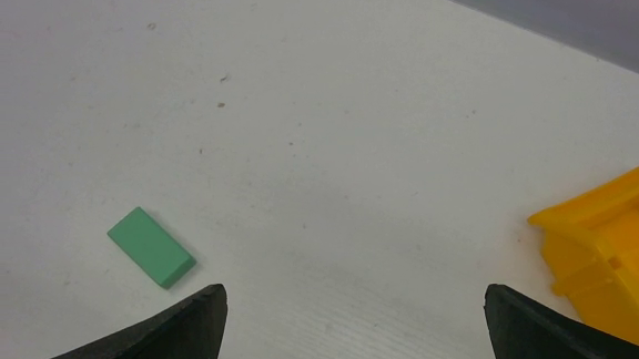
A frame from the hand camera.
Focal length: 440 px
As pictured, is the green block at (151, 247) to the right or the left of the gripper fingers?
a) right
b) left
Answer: b
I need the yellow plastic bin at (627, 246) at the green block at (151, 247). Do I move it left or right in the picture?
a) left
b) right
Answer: a
